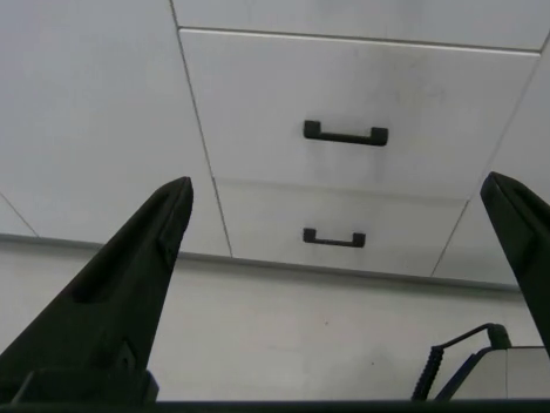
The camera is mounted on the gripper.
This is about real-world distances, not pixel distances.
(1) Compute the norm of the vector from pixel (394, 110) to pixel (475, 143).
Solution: 4.3in
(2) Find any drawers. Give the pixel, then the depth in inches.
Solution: (345, 135), 17.1in
